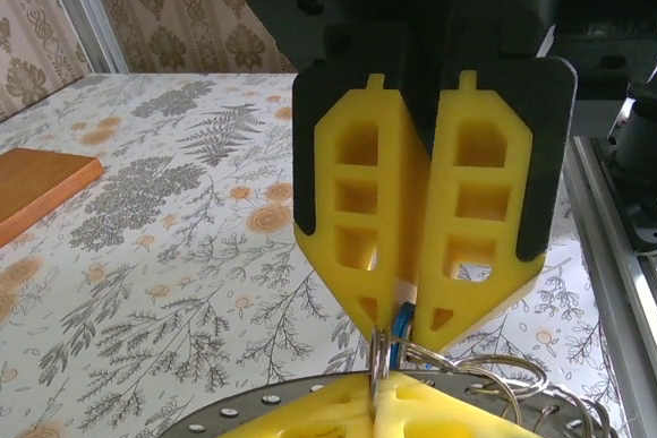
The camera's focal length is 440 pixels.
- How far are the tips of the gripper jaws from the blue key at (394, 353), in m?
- ~0.010 metres
